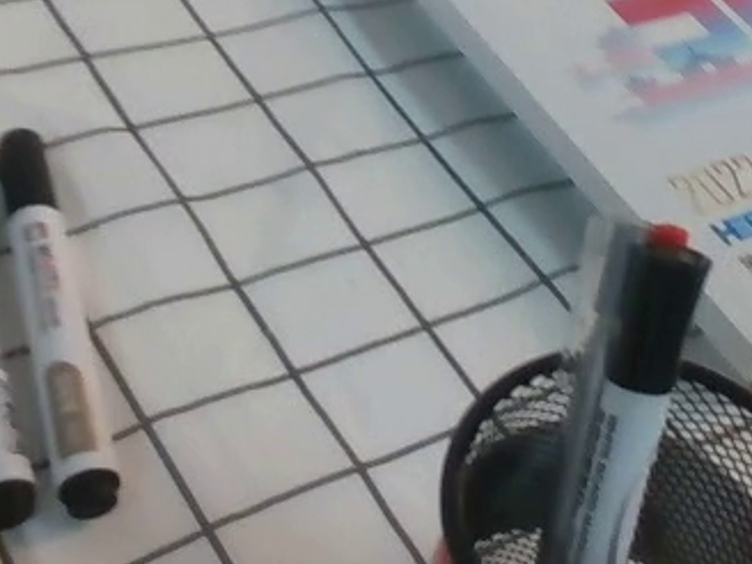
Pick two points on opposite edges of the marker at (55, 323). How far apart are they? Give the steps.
Real size ≈ 1.6 cm
Edges: (25, 330), (83, 317)
Apparent size = √((83 − 25)² + (330 − 317)²) = 59 px
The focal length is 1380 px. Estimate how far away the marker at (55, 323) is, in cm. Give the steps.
Depth = focal length × real size / apparent size = 1380 × 1.6 / 59 = 37.4 cm
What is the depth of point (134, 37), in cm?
50.9
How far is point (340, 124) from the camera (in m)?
0.50
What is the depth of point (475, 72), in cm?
53.9
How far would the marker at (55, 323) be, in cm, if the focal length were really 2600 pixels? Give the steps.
Depth = focal length × real size / apparent size = 2600 × 1.6 / 59 = 70.5 cm
